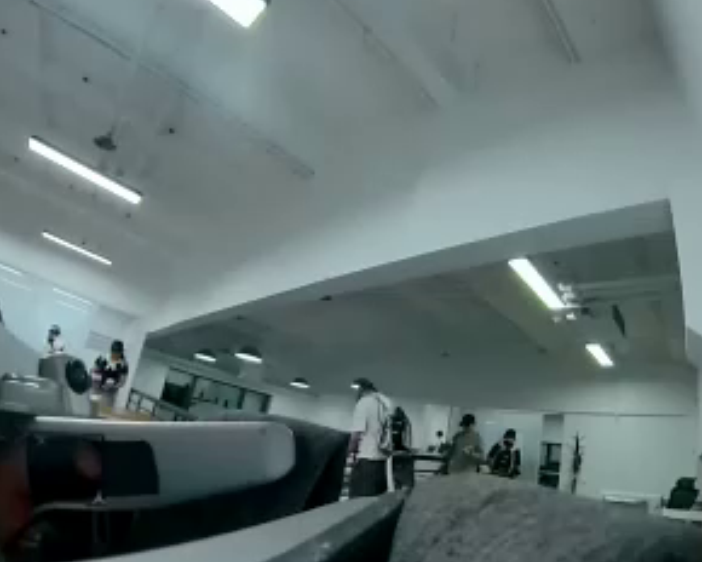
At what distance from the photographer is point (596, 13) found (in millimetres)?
1402

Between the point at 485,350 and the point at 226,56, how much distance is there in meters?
5.821

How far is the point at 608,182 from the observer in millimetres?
1292

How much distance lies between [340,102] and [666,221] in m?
2.470

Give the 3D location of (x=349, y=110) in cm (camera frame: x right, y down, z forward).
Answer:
(-3.2, -139.1, 289.4)

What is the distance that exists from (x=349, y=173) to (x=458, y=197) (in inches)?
53.62

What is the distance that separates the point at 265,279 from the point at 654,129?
3.177 m

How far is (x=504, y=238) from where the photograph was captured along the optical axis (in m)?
1.636

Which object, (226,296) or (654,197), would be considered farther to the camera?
(226,296)

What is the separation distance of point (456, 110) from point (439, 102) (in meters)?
0.152

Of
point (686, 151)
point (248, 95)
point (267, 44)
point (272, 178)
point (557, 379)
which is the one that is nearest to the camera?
point (686, 151)

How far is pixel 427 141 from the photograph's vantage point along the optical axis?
2417 millimetres

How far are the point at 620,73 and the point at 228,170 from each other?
384.6 cm

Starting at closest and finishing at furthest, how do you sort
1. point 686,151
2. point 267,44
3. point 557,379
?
point 686,151, point 267,44, point 557,379

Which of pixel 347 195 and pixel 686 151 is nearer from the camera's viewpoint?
pixel 686 151

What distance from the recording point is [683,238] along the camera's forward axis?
0.904 meters

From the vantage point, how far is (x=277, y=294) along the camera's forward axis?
125.46 inches

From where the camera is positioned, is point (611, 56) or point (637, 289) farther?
point (637, 289)

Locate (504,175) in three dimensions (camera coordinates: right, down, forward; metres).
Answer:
(0.779, -0.558, 1.767)

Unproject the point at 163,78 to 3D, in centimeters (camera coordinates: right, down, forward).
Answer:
(-164.7, -175.2, 290.2)

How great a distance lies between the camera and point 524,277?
3334 millimetres

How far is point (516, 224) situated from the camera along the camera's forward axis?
1580 mm

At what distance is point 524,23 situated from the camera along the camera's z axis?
179.7 cm
